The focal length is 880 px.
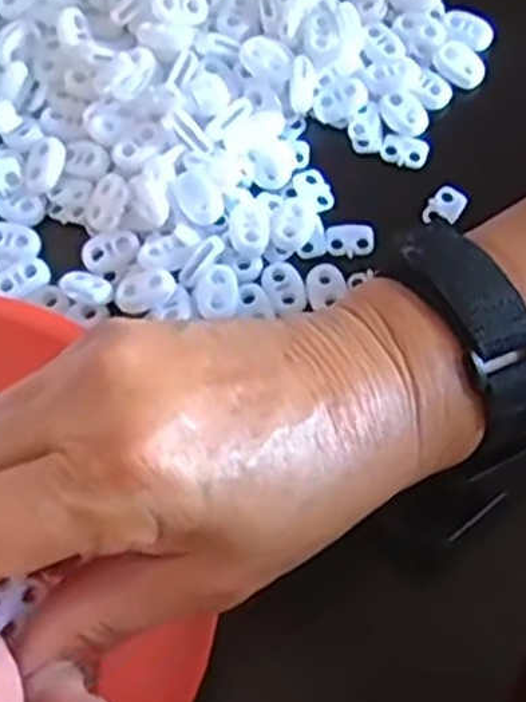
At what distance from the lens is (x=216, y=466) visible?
0.659ft

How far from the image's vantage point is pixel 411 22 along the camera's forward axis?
37.5cm

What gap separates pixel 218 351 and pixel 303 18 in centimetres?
20.2

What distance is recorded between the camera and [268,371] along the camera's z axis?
0.738 ft

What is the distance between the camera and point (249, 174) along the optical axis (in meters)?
0.361

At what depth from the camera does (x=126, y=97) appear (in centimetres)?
36.2

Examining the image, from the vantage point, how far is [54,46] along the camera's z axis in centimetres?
37.7

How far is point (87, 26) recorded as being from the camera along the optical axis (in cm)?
37.5

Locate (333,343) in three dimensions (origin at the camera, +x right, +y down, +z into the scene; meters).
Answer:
(0.020, -0.002, 0.240)

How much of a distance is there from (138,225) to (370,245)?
90 millimetres

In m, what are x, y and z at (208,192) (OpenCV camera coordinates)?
(-0.020, -0.060, 0.344)

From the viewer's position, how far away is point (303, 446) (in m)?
0.216

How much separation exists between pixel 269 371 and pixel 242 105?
168 millimetres

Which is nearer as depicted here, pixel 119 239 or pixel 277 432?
pixel 277 432

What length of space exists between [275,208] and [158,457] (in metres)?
0.177

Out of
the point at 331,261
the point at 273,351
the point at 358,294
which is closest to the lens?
the point at 273,351

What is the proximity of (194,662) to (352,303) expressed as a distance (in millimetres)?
122

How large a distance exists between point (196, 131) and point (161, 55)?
0.120 feet

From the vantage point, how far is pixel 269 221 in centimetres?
34.5

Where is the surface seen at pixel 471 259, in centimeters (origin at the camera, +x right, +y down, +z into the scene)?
(6.1, -2.7, 25.6)

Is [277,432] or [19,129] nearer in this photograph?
[277,432]

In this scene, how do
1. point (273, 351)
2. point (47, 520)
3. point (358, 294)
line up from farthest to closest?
point (358, 294)
point (273, 351)
point (47, 520)

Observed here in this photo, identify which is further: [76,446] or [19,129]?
[19,129]
